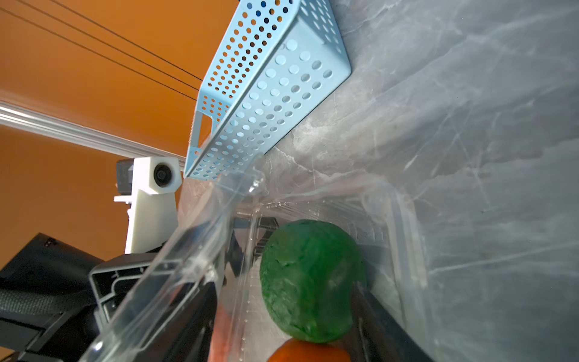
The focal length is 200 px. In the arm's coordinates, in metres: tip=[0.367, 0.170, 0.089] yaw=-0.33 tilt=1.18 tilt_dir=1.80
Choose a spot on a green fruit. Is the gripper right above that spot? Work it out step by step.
Green fruit: pixel (312, 261)
Where the gripper would land: (324, 291)
Offset right in the image ≈ -0.004 m
Offset up in the image ≈ 0.015 m
Image right, in the arm's axes = (cos(yaw), sin(yaw)) = (cos(-0.33), sin(-0.33)) = (0.946, -0.324)
Image up, in the arm's axes = (-sin(yaw), cos(yaw)) = (0.324, 0.946)
Move = offset right × image right + offset up × image up = -0.004 × (0.946, -0.324) + 0.015 × (0.324, 0.946) = (0.001, 0.015) m
Goal = tip + move = (0.367, 0.170) + (0.001, 0.015) = (0.368, 0.185) m
Length of the move = √(0.001² + 0.015²) = 0.015 m
Lined up (within 0.02 m)? 0.015 < 0.02, so yes
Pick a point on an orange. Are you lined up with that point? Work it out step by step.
Orange: pixel (310, 350)
Where the gripper would land: (324, 291)
Offset right in the image ≈ -0.012 m
Offset up in the image ≈ -0.025 m
Image right, in the arm's axes = (cos(yaw), sin(yaw)) = (cos(-0.33), sin(-0.33)) = (0.946, -0.324)
Image up, in the arm's axes = (-sin(yaw), cos(yaw)) = (0.324, 0.946)
Move = offset right × image right + offset up × image up = -0.012 × (0.946, -0.324) + (-0.025) × (0.324, 0.946) = (-0.019, -0.020) m
Goal = tip + move = (0.367, 0.170) + (-0.019, -0.020) = (0.348, 0.150) m
Length of the move = √((-0.019)² + (-0.020)²) = 0.028 m
Lined up (within 0.02 m)? 0.028 ≥ 0.02, so no
